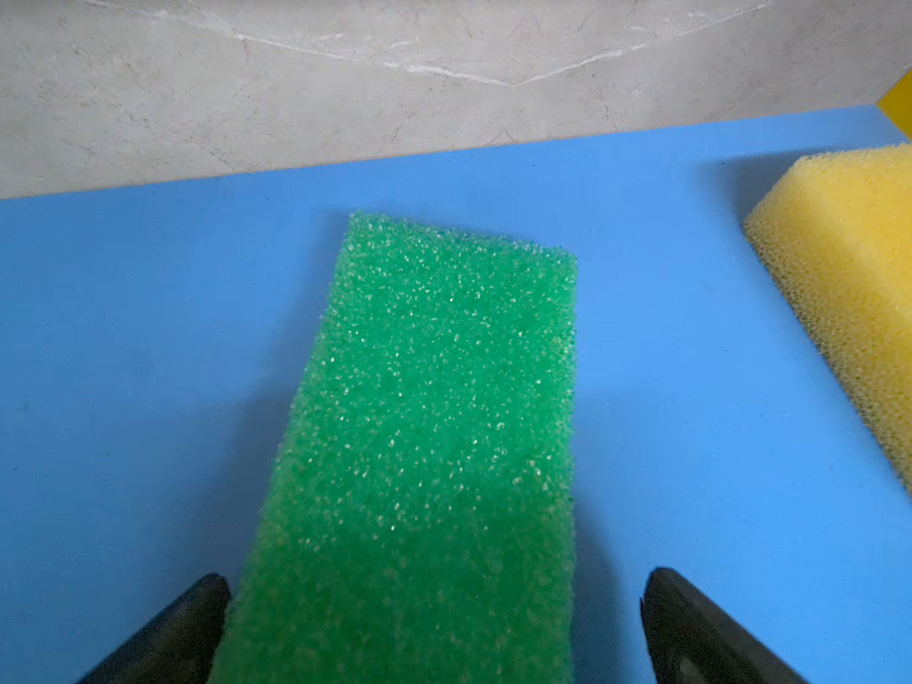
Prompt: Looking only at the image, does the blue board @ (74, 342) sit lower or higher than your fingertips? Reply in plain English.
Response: In the image, the blue board @ (74, 342) appears higher than the fingertips.

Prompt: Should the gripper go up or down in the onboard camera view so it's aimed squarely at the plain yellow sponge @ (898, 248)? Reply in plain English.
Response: Up, in the image.

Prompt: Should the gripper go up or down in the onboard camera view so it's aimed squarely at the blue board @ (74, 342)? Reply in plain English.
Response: Up, in the image.

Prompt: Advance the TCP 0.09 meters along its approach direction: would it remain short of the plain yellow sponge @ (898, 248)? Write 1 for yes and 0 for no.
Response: 0

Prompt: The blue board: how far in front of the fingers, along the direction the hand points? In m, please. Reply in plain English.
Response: Estimated 0.046 meters.

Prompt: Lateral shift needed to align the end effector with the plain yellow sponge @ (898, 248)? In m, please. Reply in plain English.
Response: Maybe 0.140 meters to the right.

